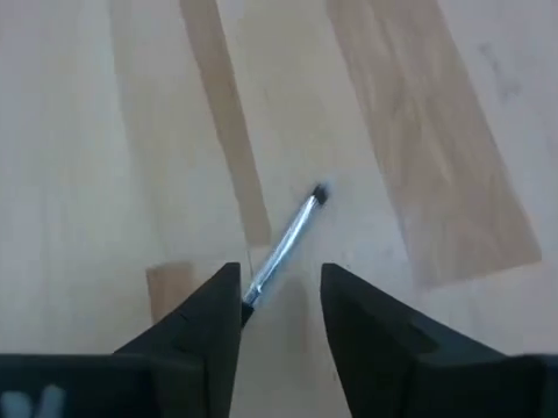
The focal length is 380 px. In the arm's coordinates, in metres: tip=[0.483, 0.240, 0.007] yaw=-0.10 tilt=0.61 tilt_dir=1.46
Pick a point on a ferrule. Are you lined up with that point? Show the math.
Ferrule: at (267, 273)
Where the gripper would land if lowered straight down: (277, 280)
Offset right in the picture ≈ -0.003 m
Offset up in the picture ≈ 0.003 m
Picture right, in the arm's axes = (cos(yaw), sin(yaw)) = (cos(-0.10), sin(-0.10)) = (0.995, -0.100)
Picture up, in the arm's axes = (-sin(yaw), cos(yaw)) = (0.100, 0.995)
Move = offset right × picture right + offset up × picture up = -0.003 × (0.995, -0.100) + 0.003 × (0.100, 0.995) = (-0.003, 0.003) m
Goal = tip + move = (0.483, 0.240) + (-0.003, 0.003) = (0.480, 0.243) m
Distance to move = √((-0.003)² + 0.003²) = 0.004 m
Lined up (within 0.02 m)? 0.004 < 0.02, so yes
